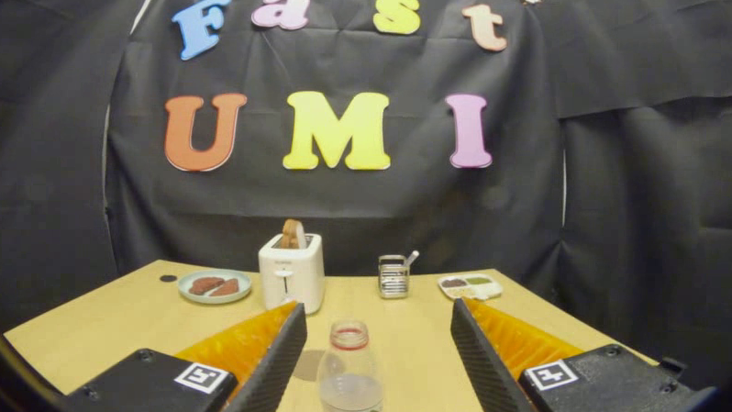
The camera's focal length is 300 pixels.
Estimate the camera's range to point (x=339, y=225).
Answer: 37.4 inches
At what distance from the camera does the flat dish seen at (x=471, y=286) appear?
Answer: 29.6 inches
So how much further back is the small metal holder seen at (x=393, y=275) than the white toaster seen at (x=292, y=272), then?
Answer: 6.0 inches
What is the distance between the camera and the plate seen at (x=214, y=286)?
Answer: 26.8 inches
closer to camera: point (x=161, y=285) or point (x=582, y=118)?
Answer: point (x=161, y=285)
